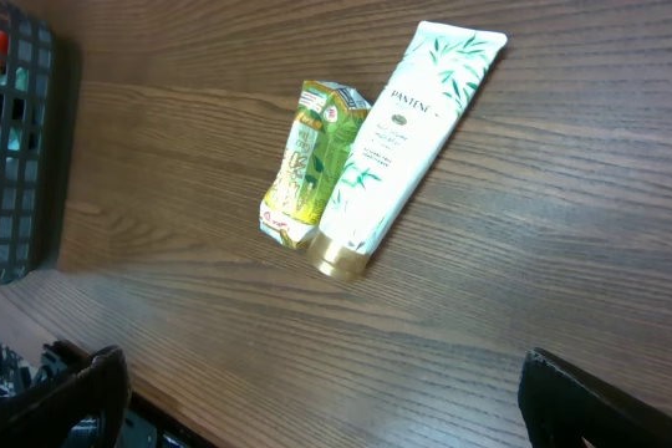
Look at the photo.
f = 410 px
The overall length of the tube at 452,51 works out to 0.212 m.
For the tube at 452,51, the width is 0.060 m.
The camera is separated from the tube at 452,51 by 0.296 m.
